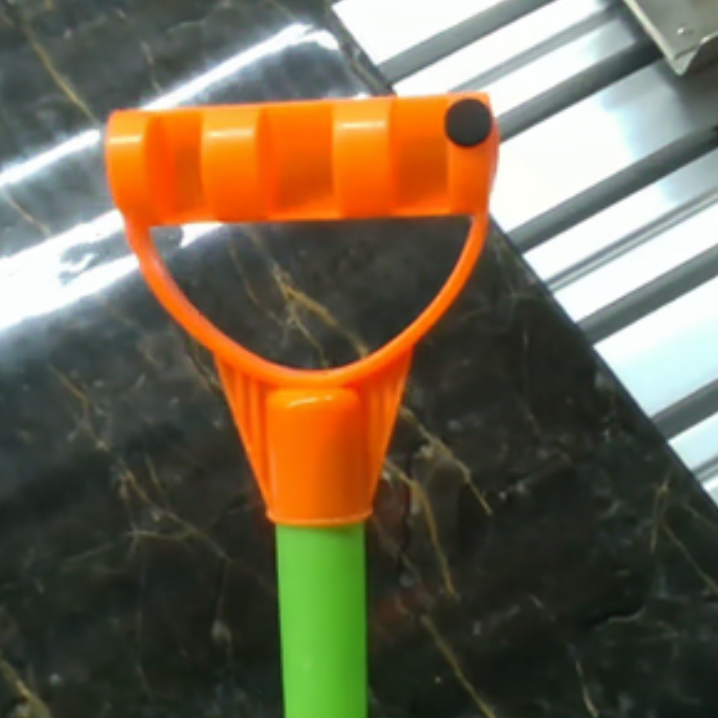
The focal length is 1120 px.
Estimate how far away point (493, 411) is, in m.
0.365
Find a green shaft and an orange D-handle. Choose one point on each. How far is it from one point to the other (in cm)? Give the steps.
Green shaft: at (319, 552), depth ≈ 14.9 cm
Orange D-handle: at (391, 157), depth ≈ 14.2 cm
Difference across the image ≈ 5.1 cm
Depth difference = 14.9 − 14.2 = 0.7 cm
Distance = √(difference across the image² + depth difference²) = √(5.1² + 0.7²) = 5.1 cm
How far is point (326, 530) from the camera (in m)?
0.149
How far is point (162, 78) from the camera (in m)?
0.403
